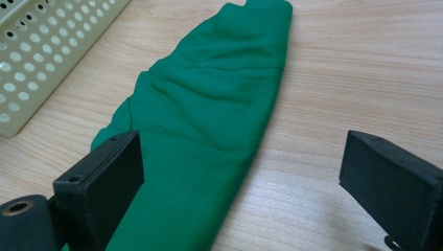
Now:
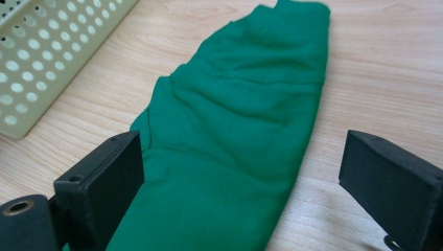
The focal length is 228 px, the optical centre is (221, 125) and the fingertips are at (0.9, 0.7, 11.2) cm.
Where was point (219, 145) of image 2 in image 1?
[190, 125]
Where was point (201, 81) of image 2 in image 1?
[175, 71]
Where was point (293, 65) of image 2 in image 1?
[256, 53]
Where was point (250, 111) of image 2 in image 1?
[217, 94]
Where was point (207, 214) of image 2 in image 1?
[178, 183]
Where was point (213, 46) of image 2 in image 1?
[188, 42]
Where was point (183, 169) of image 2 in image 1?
[158, 147]
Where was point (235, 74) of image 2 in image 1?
[206, 64]
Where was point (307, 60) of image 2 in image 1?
[268, 47]
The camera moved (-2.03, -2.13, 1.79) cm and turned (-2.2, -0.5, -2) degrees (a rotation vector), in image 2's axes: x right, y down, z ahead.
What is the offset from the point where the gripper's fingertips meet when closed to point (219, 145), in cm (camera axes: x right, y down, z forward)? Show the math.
Match in image 1: (190, 125)
Lens distortion: small
With the camera's turn undone = (190, 125) rotated by (2.2, 0.5, 2) degrees = (192, 115)
Shift in y = 115 - 145 = -30 px
Pixels from centre = 115 - 125 = -10 px
Depth = (focal length * move down - pixels from centre * move ahead) / shift = (228 * (-2.13) - (-10) * 1.79) / (-30) = (-485.64 - (-17.9)) / (-30) = -467.74 / (-30) = 15.6 cm
Right of the camera = (x - centre x) * depth / focal length = (219 - 221) * 15.6 / 228 = -0.1 cm
Down from the camera = (y - centre y) * depth / focal length = (145 - 125) * 15.6 / 228 = 1.4 cm
From the fingertips = (right, down, depth) - fingertips = (-0.1, 1.4, 15.6) - (0.9, 0.7, 11.2) = (-1.0, 0.7, 4.4) cm
If I closed now, would that point be between the fingertips? no
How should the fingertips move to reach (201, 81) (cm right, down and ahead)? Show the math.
Match in image 1: (175, 71)
Lens distortion: small
With the camera's turn undone = (175, 71) rotated by (2.2, 0.5, 2) degrees = (179, 60)
Shift in x = 179 - 201 = -22 px
Pixels from centre = 179 - 221 = -42 px
Depth = (focal length * move right - pixels from centre * move ahead) / shift = (228 * (-2.03) - (-42) * 1.79) / (-22) = (-462.84 - (-75.18)) / (-22) = -387.66 / (-22) = 17.6 cm
Right of the camera = (x - centre x) * depth / focal length = (201 - 221) * 17.6 / 228 = -1.5 cm
Down from the camera = (y - centre y) * depth / focal length = (81 - 125) * 17.6 / 228 = -3.4 cm
From the fingertips = (right, down, depth) - fingertips = (-1.5, -3.4, 17.6) - (0.9, 0.7, 11.2) = (-2.4, -4.1, 6.4) cm
If I closed now, would that point be between the fingertips? no
